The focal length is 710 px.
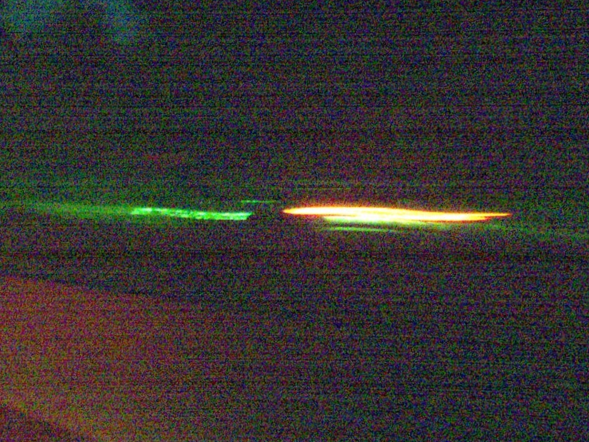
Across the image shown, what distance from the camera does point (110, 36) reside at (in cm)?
4638

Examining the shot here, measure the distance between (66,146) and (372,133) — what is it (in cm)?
2017

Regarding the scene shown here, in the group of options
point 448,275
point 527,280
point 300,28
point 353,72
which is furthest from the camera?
point 300,28

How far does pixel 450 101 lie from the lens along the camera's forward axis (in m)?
28.1

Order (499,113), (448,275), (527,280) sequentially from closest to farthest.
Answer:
(527,280), (448,275), (499,113)

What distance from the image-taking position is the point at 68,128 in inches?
1663

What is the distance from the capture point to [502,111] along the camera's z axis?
2518 cm

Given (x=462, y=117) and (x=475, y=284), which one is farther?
(x=462, y=117)

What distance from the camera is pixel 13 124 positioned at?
45.1 meters

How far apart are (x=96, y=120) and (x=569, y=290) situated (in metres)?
41.2

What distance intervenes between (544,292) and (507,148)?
23185 mm

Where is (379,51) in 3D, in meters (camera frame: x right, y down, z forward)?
(3.61, -7.16, 31.29)

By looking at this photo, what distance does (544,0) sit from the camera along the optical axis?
1126 inches

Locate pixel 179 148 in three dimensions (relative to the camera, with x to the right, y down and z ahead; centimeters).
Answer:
(-591, -357, 3597)

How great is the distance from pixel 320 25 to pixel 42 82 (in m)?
20.7

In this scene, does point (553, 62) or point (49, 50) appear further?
point (49, 50)

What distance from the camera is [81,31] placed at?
151 ft

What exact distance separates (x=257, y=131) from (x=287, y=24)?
20.9 feet

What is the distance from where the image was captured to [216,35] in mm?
41338

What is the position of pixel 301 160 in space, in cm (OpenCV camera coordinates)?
(24, -254, 3067)

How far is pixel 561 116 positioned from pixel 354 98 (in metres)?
9.84

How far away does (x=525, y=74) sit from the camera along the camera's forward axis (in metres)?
26.6
